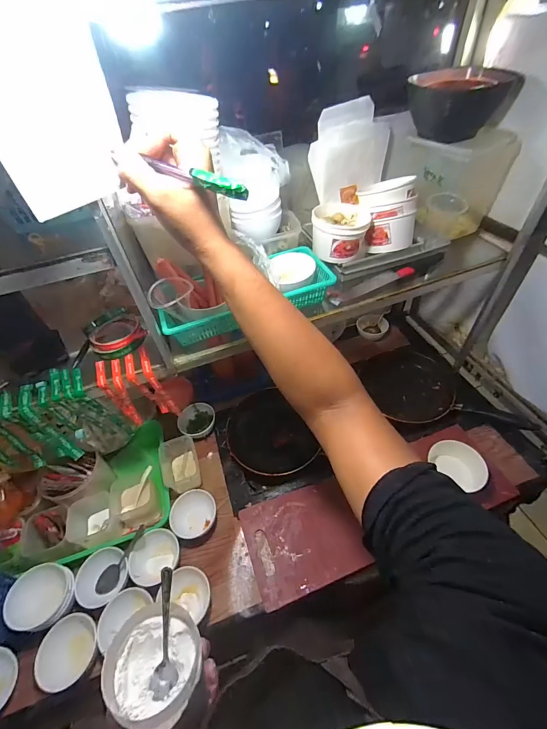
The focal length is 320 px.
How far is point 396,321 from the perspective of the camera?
97.0 centimetres

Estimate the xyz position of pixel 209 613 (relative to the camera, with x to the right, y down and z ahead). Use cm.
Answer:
(-11.3, 44.2, 56.0)

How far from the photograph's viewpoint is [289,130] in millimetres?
815

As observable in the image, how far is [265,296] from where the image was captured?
0.361m

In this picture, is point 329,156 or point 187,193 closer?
point 187,193

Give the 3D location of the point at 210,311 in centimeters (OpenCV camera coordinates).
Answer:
(-10.4, -8.7, 52.1)

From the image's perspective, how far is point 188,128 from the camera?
468 millimetres

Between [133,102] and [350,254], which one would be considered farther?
[350,254]

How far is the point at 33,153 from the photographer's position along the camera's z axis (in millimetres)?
269

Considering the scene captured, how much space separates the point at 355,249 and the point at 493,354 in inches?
18.25

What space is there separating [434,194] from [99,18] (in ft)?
2.023

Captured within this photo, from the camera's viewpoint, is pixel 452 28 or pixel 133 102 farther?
pixel 452 28

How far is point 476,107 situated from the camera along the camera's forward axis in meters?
0.514

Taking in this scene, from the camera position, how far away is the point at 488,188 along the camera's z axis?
1.945ft

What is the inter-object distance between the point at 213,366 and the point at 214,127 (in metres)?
0.545

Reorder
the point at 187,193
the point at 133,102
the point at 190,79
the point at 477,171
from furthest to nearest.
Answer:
the point at 190,79, the point at 477,171, the point at 133,102, the point at 187,193

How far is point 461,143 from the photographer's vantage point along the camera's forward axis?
1.937 feet

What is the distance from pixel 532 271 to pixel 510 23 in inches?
16.19

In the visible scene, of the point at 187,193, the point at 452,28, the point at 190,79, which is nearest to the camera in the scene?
the point at 187,193

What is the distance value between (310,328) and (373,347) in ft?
2.055

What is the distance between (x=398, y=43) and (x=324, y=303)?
533 millimetres

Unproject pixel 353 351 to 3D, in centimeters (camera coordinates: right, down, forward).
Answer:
(24.9, -4.2, 98.6)

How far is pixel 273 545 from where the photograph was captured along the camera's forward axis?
2.054 feet
